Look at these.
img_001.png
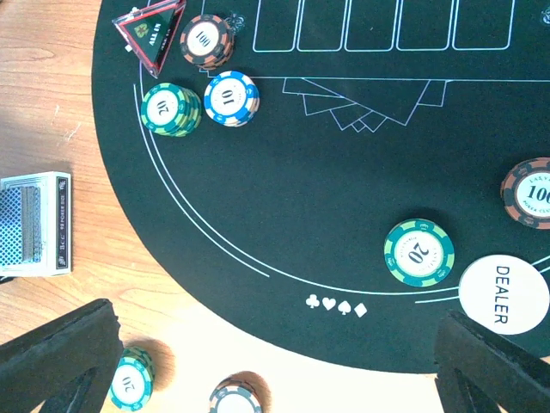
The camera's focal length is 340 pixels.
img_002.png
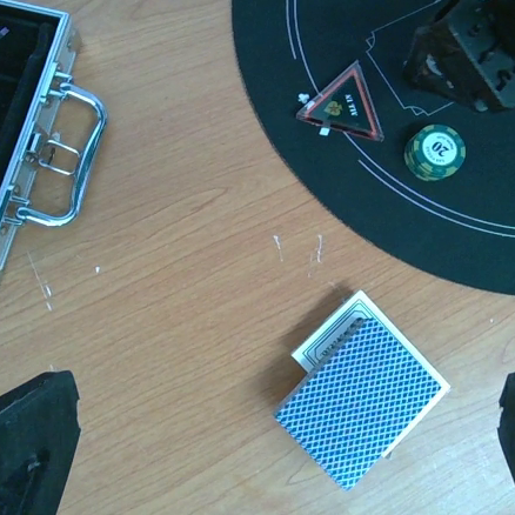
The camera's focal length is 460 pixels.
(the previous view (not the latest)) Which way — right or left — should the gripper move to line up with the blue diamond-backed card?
Left
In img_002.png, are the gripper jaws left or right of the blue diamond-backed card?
Left
